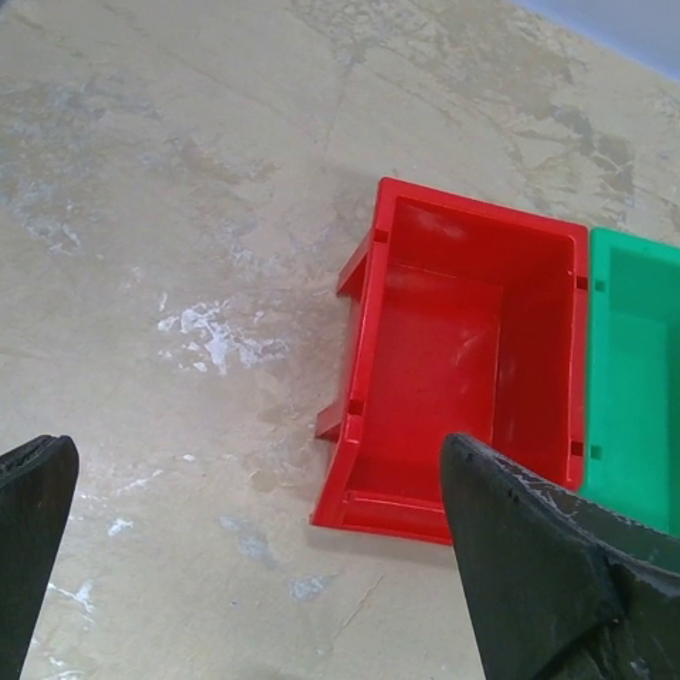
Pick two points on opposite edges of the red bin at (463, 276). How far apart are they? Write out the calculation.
Real size ≈ 12.2 cm
Edges: (347, 351), (584, 384)
Size in pixels = √((584 − 347)² + (384 − 351)²) = 239 px
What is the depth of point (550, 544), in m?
0.088
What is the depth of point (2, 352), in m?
0.341
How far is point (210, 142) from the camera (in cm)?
39.5
